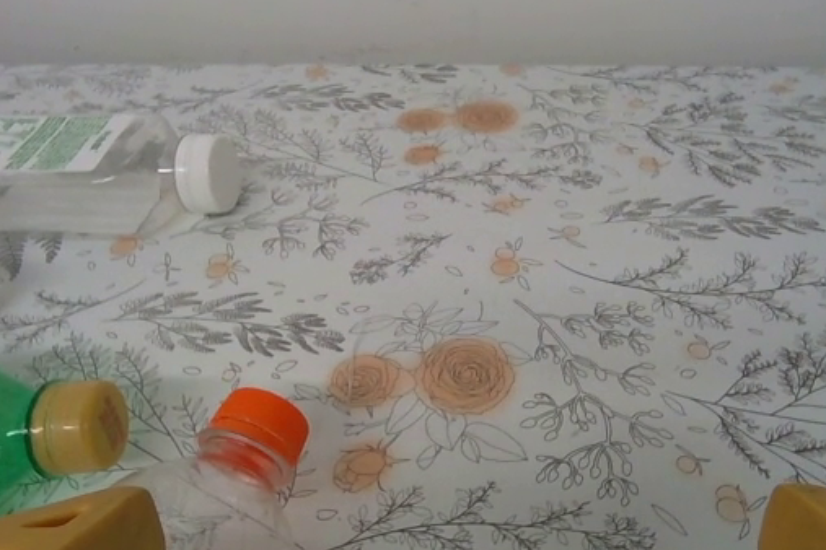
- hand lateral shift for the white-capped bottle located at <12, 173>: 21.6 cm to the left.
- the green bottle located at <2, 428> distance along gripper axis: 9.0 cm.
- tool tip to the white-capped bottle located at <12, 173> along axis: 23.0 cm.
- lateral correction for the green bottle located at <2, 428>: Left.
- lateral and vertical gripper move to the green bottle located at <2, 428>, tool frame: 14.4 cm to the left, 5.7 cm down.
